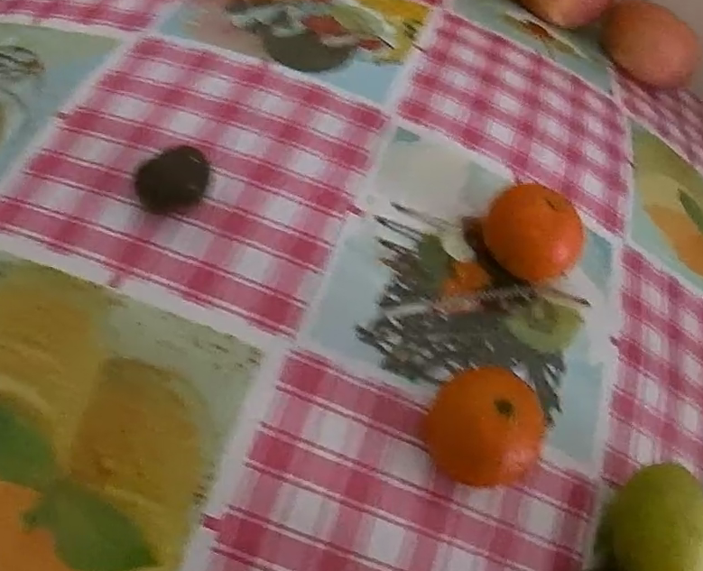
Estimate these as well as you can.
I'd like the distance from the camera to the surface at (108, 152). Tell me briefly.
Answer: Looks like 0.199 m.
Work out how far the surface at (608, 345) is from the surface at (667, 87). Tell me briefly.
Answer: roughly 0.262 m
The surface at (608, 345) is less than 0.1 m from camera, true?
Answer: nope
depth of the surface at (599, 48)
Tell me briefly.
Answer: About 0.368 m.
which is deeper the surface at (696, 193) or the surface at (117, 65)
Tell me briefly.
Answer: The surface at (696, 193) is more distant.
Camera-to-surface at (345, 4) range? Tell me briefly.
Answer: I'd estimate 0.288 m.
